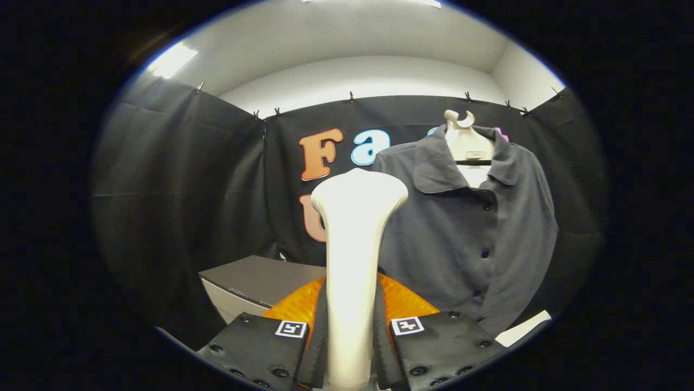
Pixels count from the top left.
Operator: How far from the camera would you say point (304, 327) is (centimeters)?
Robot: Close to 6.0 centimeters.
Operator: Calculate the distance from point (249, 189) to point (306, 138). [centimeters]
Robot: I'd say 56.3 centimeters.
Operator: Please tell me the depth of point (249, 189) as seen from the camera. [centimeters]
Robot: Roughly 103.9 centimeters.
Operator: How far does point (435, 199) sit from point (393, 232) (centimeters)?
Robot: Around 10.1 centimeters, point to point.
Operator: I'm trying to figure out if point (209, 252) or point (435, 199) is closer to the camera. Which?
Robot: Point (435, 199) is in front.
